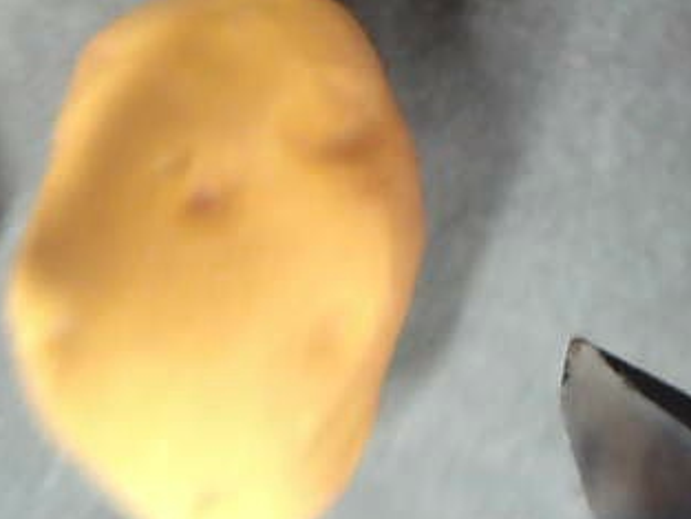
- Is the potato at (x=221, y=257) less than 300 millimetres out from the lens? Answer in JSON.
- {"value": true}
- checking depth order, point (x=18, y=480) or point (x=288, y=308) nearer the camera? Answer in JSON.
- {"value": "point (x=288, y=308)"}
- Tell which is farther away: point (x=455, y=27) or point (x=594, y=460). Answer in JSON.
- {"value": "point (x=455, y=27)"}
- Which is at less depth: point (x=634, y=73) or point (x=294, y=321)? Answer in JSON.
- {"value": "point (x=294, y=321)"}
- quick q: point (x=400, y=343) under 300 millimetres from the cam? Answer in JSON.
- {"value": true}
